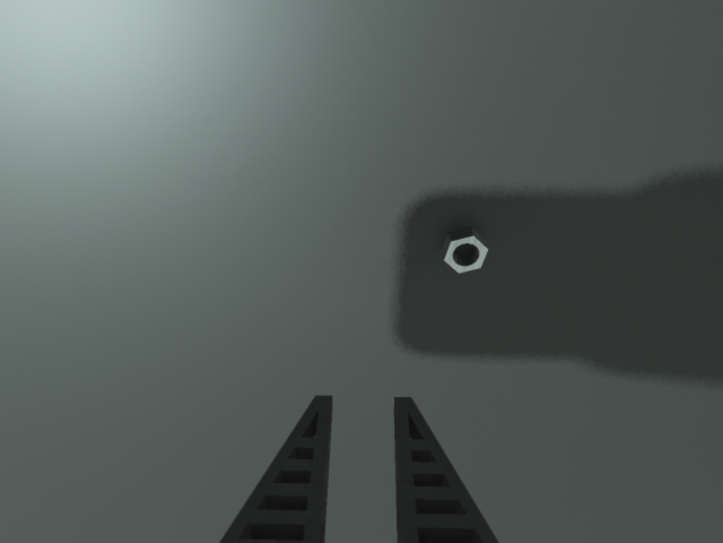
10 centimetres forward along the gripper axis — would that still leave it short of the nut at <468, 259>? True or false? False
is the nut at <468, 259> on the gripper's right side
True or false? True
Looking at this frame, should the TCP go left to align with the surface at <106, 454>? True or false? True
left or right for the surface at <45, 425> Left
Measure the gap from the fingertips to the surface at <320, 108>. About 87 millimetres
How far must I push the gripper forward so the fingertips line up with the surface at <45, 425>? About 56 millimetres
